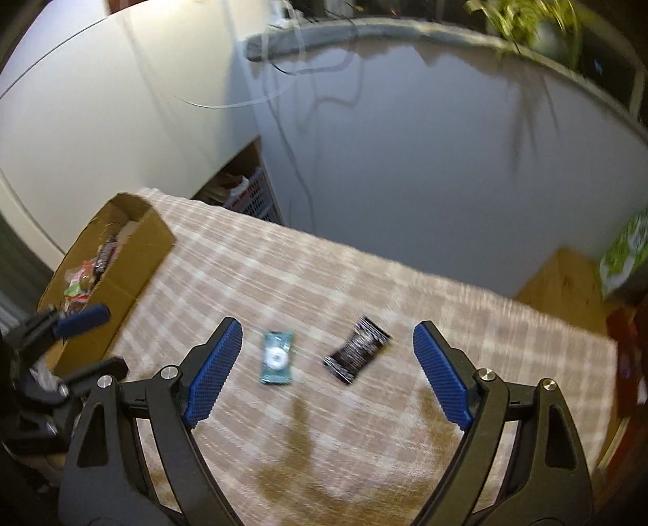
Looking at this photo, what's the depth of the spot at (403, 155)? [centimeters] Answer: approx. 56.3 centimeters
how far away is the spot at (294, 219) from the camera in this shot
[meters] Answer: approx. 1.001 meters
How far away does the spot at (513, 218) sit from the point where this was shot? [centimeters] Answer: approx. 51.7 centimeters
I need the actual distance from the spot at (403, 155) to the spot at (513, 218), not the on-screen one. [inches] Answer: approx. 13.5 inches
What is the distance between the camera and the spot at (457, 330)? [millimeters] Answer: approx. 185 millimeters
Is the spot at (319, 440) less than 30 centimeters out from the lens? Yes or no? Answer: yes
